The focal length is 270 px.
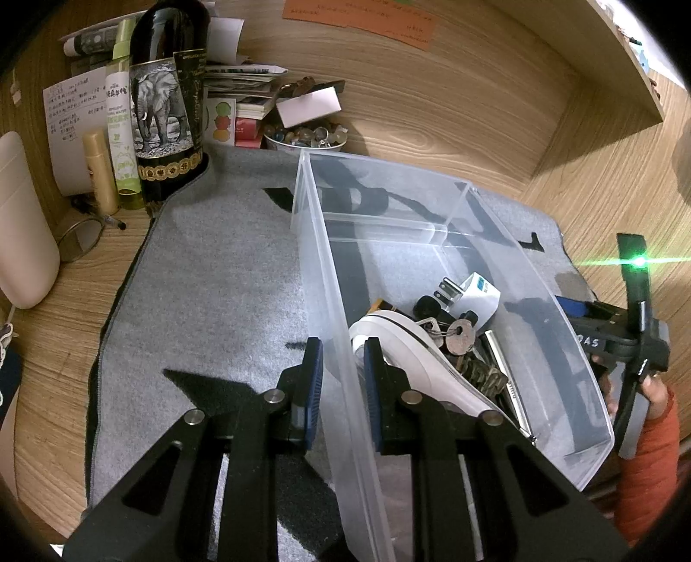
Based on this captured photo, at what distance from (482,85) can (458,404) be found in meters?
0.45

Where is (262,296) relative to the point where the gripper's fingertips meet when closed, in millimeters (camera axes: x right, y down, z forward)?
(-58, -23, 46)

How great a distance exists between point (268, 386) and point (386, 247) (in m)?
0.16

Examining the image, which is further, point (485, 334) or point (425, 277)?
point (425, 277)

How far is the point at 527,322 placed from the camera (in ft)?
0.53

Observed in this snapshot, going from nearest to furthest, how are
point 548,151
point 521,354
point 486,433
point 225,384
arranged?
point 486,433 < point 225,384 < point 521,354 < point 548,151

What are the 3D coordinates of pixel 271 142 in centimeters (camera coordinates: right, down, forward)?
(-8.7, -15.9, 27.0)

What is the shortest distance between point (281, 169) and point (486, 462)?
290 millimetres

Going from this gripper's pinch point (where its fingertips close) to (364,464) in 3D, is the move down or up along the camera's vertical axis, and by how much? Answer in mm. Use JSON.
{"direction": "down", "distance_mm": 20}

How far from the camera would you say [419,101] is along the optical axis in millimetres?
327

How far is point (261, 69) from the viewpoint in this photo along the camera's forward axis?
0.20 meters

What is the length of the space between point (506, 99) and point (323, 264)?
463 millimetres

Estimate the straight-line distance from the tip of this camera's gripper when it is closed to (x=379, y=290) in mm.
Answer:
84

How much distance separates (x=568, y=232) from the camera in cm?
35.3

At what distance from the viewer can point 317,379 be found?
3.50 inches

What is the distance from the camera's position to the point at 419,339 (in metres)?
0.14

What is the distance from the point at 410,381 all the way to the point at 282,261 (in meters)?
0.13

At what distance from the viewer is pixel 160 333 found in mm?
138

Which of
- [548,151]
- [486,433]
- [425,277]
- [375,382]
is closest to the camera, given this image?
[486,433]

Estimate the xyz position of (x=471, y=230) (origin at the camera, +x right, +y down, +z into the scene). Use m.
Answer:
(0.116, -0.045, 0.224)

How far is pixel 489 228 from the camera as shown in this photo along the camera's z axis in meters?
0.20

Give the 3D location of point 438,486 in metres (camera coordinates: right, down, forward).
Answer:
(0.021, 0.047, 0.044)

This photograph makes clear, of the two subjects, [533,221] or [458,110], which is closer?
[458,110]

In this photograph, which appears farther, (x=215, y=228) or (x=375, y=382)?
(x=215, y=228)

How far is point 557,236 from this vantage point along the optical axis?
36.4 cm

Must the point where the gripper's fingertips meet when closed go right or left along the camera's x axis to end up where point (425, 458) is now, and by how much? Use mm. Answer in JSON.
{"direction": "right", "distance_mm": 20}

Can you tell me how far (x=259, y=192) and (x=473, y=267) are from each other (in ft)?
0.71
